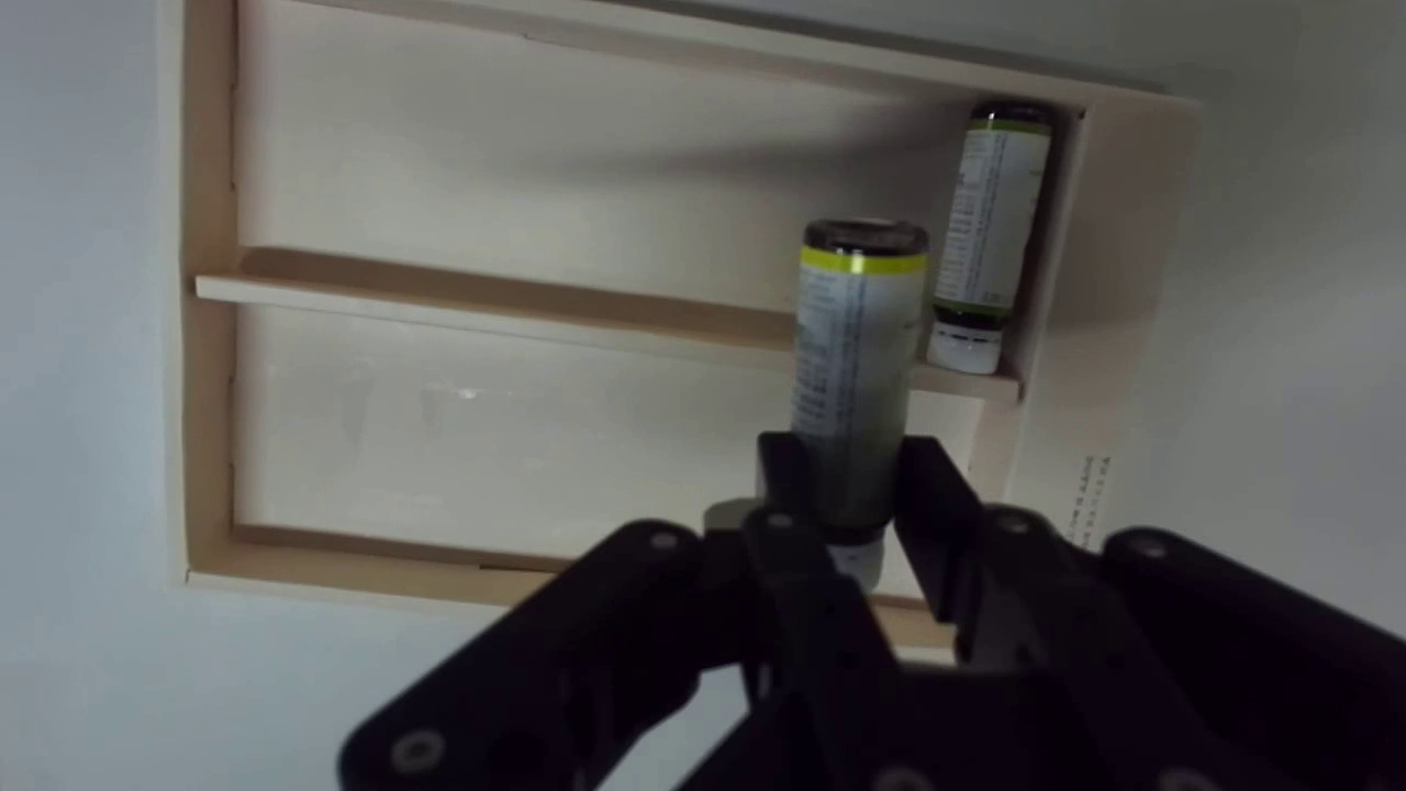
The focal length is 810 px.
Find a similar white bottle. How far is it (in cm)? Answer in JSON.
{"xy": [994, 214], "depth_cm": 23.4}
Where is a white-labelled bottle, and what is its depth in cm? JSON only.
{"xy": [860, 375], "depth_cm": 15.2}
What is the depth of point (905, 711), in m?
0.078
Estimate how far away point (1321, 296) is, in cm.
27.2
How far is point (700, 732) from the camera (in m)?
0.299
